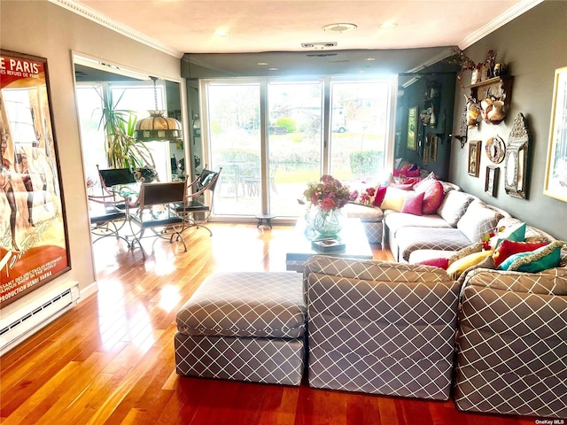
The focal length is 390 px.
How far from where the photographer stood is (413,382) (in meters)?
2.21

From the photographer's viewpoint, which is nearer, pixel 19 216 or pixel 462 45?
pixel 19 216

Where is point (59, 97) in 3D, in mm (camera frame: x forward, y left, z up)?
(3303, 1874, 961)

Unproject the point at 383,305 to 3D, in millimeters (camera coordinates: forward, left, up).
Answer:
(2061, -521, -484)

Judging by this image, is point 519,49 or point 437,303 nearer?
point 437,303

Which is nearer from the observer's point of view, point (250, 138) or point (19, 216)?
point (19, 216)

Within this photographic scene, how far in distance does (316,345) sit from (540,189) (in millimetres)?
2418

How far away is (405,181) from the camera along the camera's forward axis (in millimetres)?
5738

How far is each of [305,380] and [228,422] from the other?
55cm

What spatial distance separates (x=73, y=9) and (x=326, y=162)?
3.91m

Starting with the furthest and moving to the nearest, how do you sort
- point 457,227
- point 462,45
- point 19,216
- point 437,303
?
point 462,45 > point 457,227 > point 19,216 > point 437,303

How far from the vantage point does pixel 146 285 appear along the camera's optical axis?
395cm

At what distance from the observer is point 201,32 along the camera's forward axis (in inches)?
178

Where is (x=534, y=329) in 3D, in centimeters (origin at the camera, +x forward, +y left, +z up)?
(193, -123, -57)

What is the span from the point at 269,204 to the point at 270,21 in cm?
312

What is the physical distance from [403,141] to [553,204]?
3044mm

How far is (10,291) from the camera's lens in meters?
2.75

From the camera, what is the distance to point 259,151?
639cm

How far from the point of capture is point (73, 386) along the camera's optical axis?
2.39 meters

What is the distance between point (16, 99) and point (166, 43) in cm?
286

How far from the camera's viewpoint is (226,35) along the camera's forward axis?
4.71m

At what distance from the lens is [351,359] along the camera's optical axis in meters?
2.23

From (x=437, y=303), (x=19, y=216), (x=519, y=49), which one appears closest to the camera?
(x=437, y=303)
